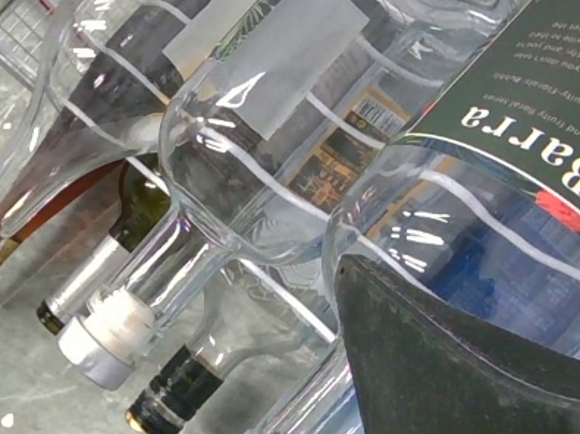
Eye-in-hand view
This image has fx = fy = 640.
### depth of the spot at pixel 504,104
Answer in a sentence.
Seen from the camera, the spot at pixel 504,104 lies at a depth of 19 centimetres.

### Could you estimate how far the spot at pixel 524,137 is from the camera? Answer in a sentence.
The spot at pixel 524,137 sits 18 centimetres from the camera.

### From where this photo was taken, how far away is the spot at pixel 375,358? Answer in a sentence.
Looking through the camera, the spot at pixel 375,358 is about 12 centimetres away.

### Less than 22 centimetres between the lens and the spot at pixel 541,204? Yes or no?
Yes.

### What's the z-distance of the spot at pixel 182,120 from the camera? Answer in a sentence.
The spot at pixel 182,120 lies at roughly 25 centimetres from the camera.

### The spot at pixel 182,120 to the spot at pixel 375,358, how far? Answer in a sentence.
Between the spot at pixel 182,120 and the spot at pixel 375,358, the distance is 16 centimetres.

